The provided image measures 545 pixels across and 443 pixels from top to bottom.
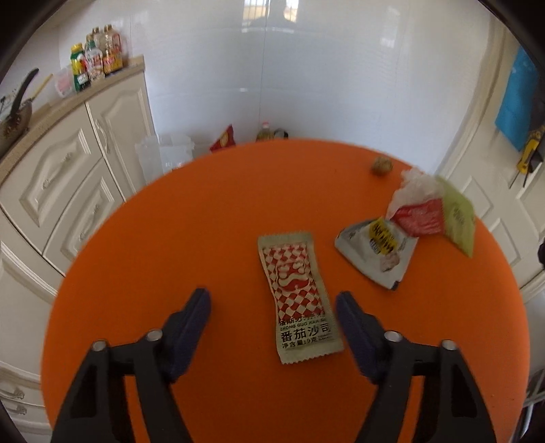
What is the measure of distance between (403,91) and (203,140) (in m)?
1.101

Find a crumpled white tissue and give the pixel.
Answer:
(417, 185)

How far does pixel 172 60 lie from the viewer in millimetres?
669

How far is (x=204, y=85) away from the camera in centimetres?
79.6

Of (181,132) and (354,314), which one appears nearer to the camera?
(354,314)

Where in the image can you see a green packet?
(457,214)

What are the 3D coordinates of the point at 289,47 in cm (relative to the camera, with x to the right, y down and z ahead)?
(7.9, -78.0, 65.8)

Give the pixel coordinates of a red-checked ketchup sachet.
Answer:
(298, 296)

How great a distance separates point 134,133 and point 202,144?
479 mm

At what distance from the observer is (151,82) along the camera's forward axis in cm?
74.2

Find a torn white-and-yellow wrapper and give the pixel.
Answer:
(378,254)

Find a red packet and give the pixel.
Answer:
(420, 216)

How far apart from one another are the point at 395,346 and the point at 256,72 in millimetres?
1030

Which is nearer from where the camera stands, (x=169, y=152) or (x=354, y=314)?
(x=354, y=314)

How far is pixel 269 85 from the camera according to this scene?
31.85 inches

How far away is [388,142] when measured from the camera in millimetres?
993

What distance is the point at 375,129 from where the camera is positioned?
0.943 meters

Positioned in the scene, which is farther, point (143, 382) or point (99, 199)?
point (99, 199)

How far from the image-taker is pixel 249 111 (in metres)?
0.922

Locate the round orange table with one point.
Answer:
(204, 222)

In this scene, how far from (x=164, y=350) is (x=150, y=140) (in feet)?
3.094

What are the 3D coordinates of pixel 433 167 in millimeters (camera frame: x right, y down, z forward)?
(1091, -413, 1072)

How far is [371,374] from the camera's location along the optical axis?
59mm
